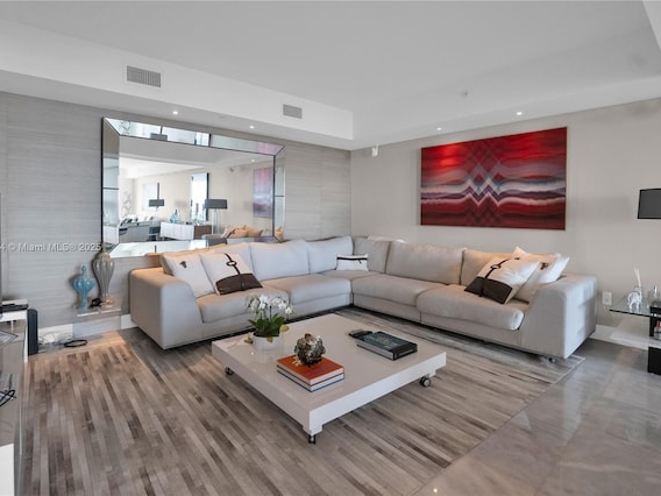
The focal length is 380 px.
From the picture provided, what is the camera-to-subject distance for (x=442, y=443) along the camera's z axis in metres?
2.16

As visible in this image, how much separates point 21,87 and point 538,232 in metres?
5.22

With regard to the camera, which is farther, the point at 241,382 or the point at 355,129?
the point at 355,129

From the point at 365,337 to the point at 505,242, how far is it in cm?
260

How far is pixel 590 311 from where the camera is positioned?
12.0 ft

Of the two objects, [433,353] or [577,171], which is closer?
[433,353]

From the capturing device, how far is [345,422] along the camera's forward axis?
2.37 metres

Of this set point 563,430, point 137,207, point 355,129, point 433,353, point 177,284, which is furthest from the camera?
point 355,129

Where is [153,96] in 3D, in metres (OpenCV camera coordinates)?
(-1.66, -1.42, 3.55)

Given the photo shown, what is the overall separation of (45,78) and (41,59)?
134 millimetres

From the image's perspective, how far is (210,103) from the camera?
13.0ft

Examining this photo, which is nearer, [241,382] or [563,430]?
[563,430]

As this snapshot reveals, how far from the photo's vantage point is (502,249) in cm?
463

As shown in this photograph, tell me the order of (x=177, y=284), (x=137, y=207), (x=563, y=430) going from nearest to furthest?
(x=563, y=430), (x=177, y=284), (x=137, y=207)

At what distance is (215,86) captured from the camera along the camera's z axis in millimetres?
3985

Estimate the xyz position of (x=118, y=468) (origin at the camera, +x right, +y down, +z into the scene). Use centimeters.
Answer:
(-107, 111, 191)

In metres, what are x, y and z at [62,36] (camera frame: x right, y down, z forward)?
(-2.16, -1.70, 3.05)

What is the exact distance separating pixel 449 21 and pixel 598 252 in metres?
2.68

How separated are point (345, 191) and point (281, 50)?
3.17m

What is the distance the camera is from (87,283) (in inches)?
148

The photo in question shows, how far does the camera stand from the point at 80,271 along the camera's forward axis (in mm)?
3807

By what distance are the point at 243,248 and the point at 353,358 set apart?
2.51 meters

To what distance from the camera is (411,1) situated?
8.56 feet
